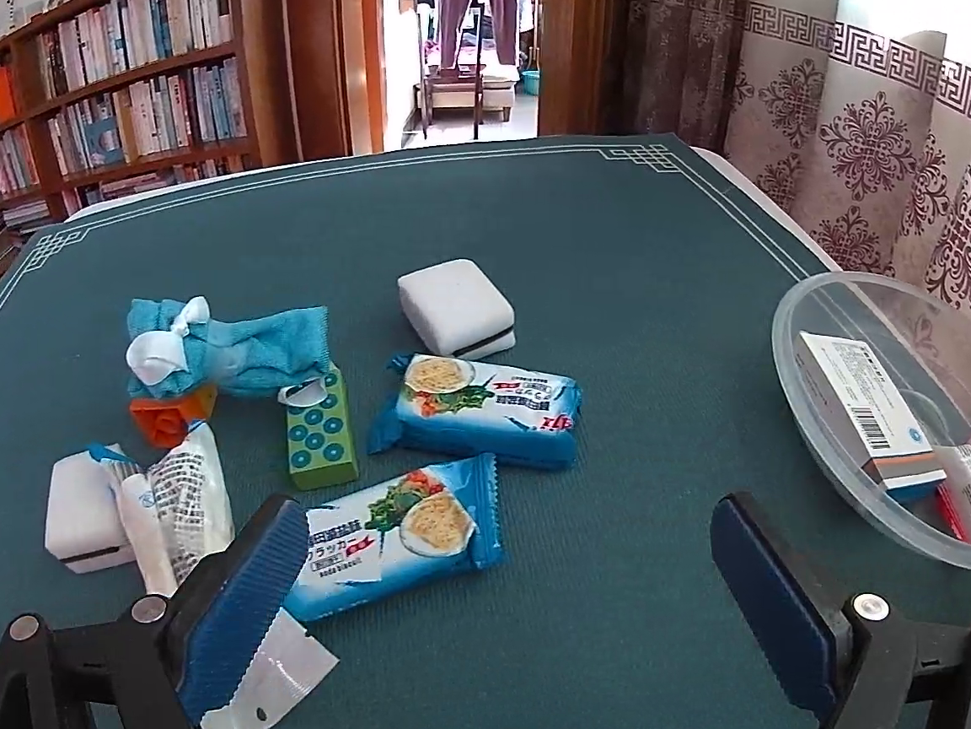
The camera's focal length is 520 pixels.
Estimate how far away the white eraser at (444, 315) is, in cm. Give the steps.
Real size ≈ 5.1 cm
Edge pixels: (412, 325), (504, 297)
Size in the image = √((504 - 412)² + (325 - 297)²) = 96 px
Depth = focal length · real size / size in the image = 520 · 5.1 / 96 = 27.6 cm
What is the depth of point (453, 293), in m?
0.279
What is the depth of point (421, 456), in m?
0.235
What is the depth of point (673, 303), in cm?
32.7
